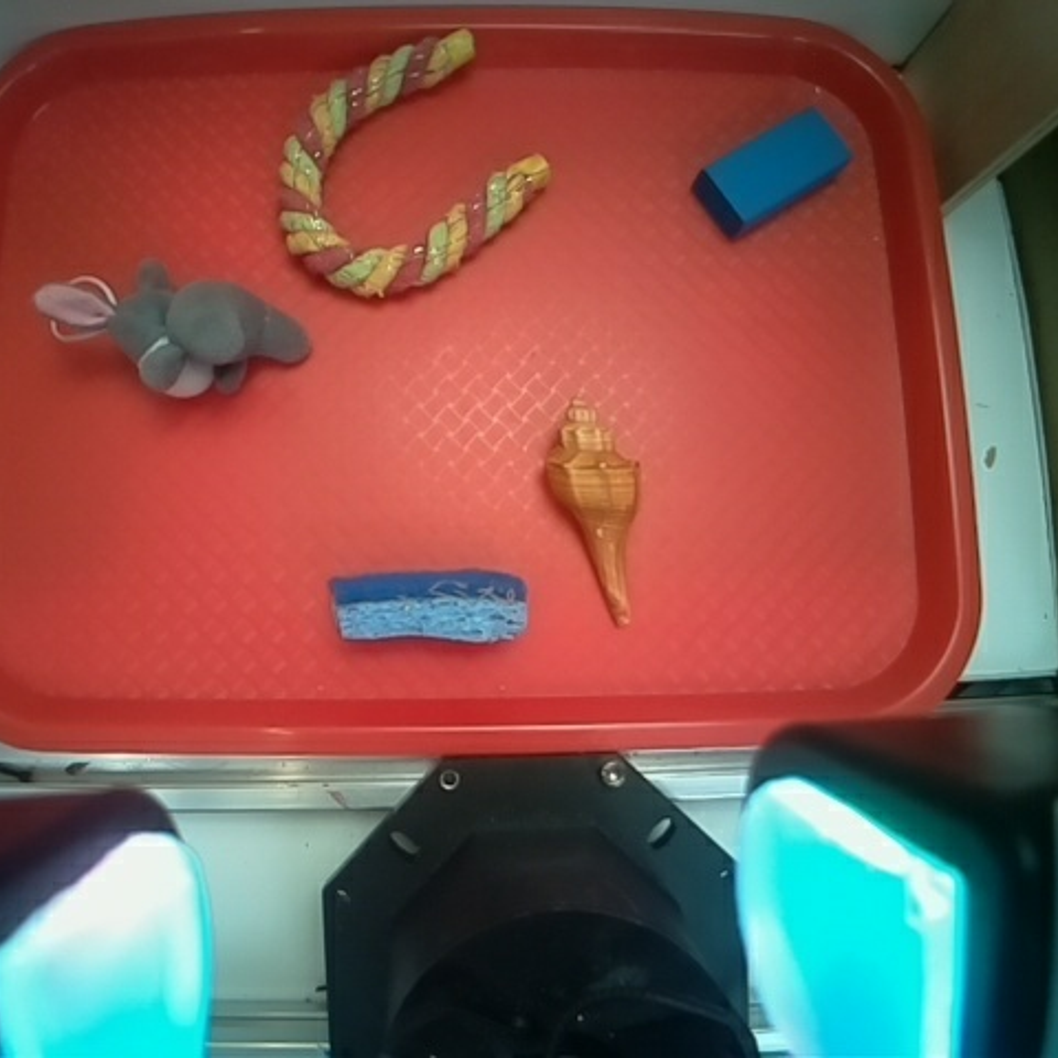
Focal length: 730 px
which way does the pale worktop @ (1008, 441) need to move to get to the red tray @ (468, 715)? left or right?
A) left
B) right
A) left

Which way along the image's horizontal axis does the blue block @ (774, 168) need to go to meet the red tray @ (468, 715)? Select left or right.
A) left
B) right
A) left

To bring the pale worktop @ (1008, 441) over to the blue block @ (774, 168), does the robot need to move it down or up in the image?
A) down
B) up
B) up

Would the blue block @ (774, 168) be narrow enough for fingers opened to 0.075 metres?
A) No
B) Yes
B) Yes

Assuming the red tray @ (468, 715) stays put, should the pale worktop @ (1008, 441) be carried down or up in the picture to reach it?
A) down
B) up
A) down

